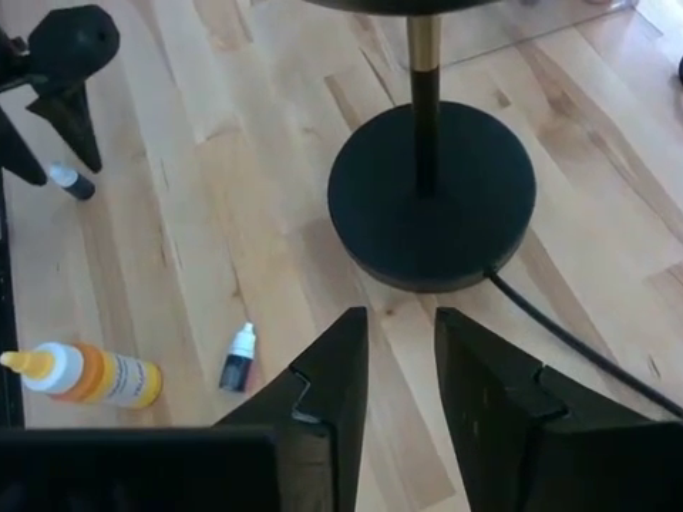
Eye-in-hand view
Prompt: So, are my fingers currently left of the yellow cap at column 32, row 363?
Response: No.

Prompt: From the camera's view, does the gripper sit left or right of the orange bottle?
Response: Right.

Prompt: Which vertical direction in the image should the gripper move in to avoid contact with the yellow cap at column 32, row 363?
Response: Up.

